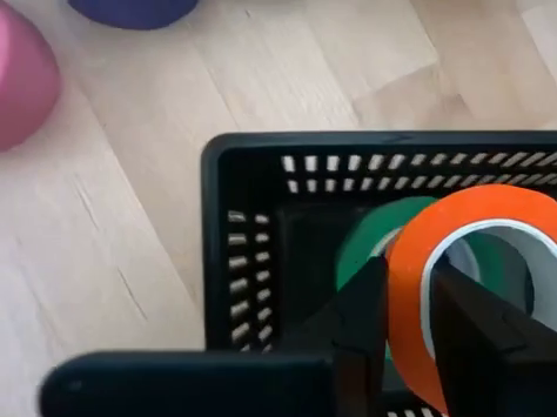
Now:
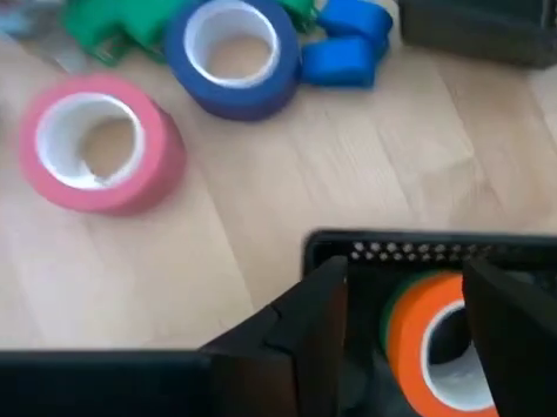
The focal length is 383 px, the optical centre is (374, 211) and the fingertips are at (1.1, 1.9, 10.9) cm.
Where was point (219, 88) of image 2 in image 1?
out of view
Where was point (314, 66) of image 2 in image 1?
out of view
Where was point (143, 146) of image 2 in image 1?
out of view
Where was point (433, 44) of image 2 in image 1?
out of view
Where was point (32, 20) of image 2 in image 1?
out of view
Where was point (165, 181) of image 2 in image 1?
[32, 104]
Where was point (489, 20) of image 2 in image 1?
out of view
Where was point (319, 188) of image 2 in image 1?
[243, 106]
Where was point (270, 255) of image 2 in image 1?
[187, 196]
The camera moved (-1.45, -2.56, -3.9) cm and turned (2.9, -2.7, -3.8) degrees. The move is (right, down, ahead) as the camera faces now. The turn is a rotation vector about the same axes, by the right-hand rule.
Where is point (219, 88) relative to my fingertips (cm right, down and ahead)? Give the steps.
Match in image 1: out of view, so can't triangulate
Depth by eye ≈ 17.6 cm
Right of the camera = (x - centre x) · depth / focal length = (219 - 374) · 17.6 / 383 = -7.1 cm
Down from the camera = (y - centre y) · depth / focal length = (88 - 211) · 17.6 / 383 = -5.7 cm
From the fingertips = (right, down, depth) - fingertips = (-7.1, -5.7, 17.6) - (1.1, 1.9, 10.9) = (-8.2, -7.6, 6.7) cm
Would closing now pinch that exact spot? no
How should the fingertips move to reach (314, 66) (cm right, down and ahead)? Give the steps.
Match in image 1: out of view, so can't triangulate
Depth by eye ≈ 18.9 cm
Right of the camera = (x - centre x) · depth / focal length = (314 - 374) · 18.9 / 383 = -3.0 cm
Down from the camera = (y - centre y) · depth / focal length = (66 - 211) · 18.9 / 383 = -7.2 cm
From the fingertips = (right, down, depth) - fingertips = (-3.0, -7.2, 18.9) - (1.1, 1.9, 10.9) = (-4.1, -9.1, 8.0) cm
Would closing now pinch that exact spot? no
